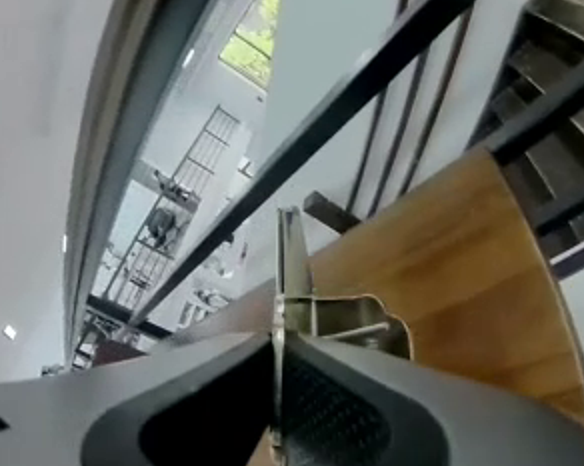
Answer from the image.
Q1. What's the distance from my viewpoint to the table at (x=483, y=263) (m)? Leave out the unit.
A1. 0.157

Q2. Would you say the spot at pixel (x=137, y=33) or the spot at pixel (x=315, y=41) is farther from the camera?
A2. spot at pixel (x=315, y=41)

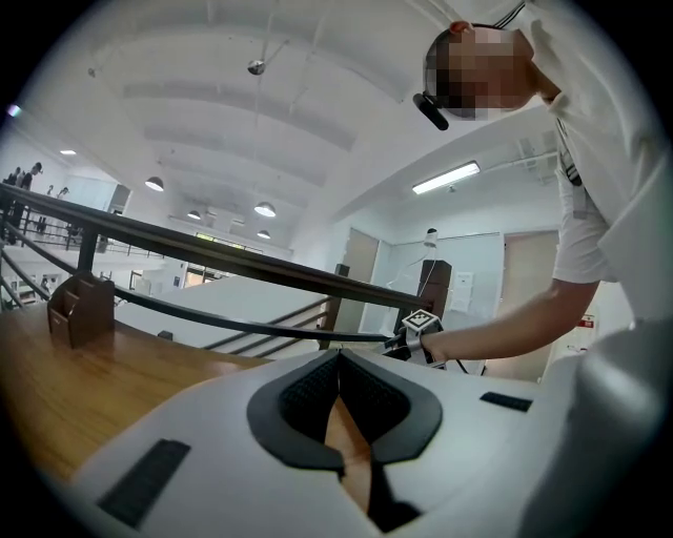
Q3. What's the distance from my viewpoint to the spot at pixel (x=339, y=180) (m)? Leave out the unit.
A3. 2.974

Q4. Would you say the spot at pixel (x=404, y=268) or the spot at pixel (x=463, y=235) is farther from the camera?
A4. spot at pixel (x=404, y=268)

